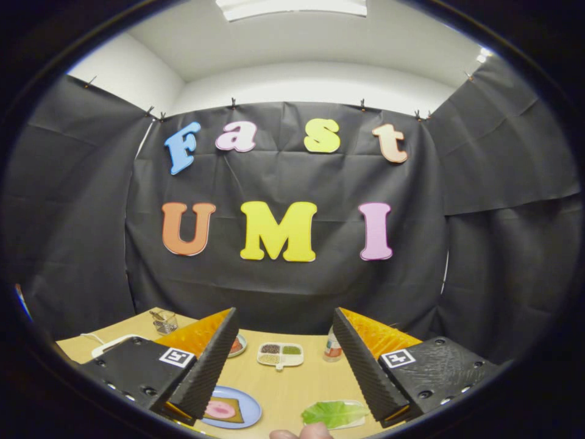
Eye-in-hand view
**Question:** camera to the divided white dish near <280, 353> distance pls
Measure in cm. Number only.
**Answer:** 52.4

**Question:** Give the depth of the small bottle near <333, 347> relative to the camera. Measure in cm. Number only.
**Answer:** 46.9

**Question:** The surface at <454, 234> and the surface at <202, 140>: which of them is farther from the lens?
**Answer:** surface at <202, 140>

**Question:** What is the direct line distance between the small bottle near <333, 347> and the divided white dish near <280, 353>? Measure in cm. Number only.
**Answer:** 19.3

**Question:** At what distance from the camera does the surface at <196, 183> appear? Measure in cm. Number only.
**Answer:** 92.0

